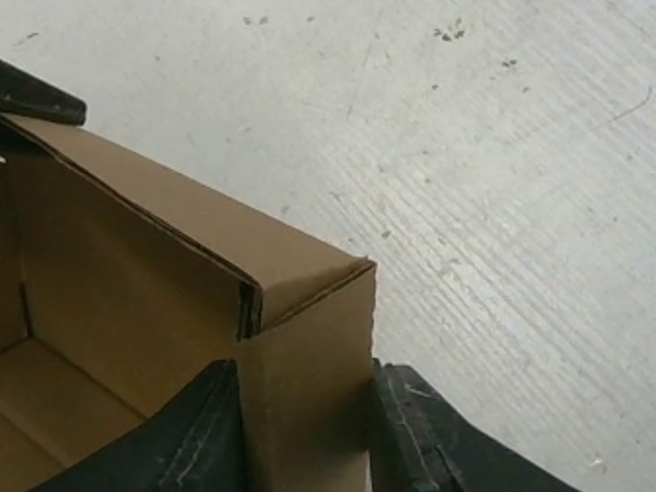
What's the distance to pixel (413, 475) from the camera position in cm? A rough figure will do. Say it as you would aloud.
Nine centimetres.

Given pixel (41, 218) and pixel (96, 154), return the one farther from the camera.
Pixel (41, 218).

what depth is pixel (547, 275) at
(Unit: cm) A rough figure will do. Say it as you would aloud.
Twenty-six centimetres.

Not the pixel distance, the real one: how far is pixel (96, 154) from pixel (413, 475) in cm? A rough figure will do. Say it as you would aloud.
Nine centimetres.

